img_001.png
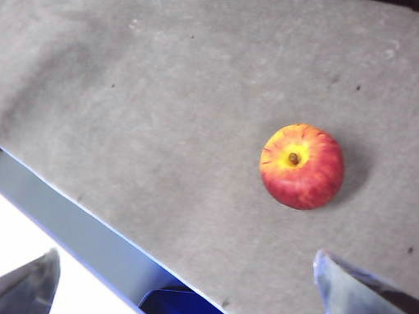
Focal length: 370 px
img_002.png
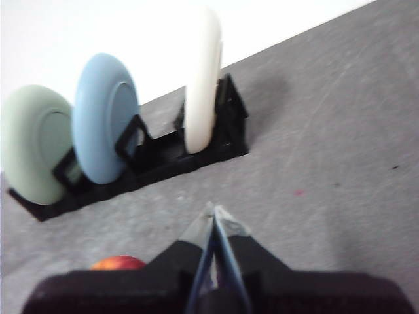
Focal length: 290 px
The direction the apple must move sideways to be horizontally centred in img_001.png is left.
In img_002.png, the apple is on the left.
